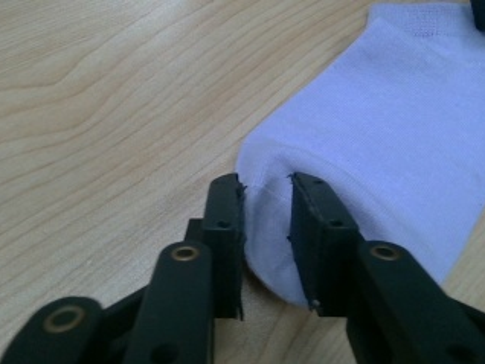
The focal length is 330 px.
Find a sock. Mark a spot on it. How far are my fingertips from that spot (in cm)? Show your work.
Where the fingertips would meet: at (261, 201), depth ≈ 11.2 cm
Sock: at (407, 125), depth ≈ 11.8 cm
Ahead = object depth − fingertip depth = 11.8 − 11.2 = 0.6 cm
Right of the fingertips ≈ 5.3 cm
Down from the fingertips ≈ -2.7 cm
Distance = √(ahead² + right² + down²) = √(0.6² + 5.3² + (-2.7)²) = 6.0 cm
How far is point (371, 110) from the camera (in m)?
0.121
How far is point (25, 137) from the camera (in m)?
0.119
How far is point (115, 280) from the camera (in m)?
0.099
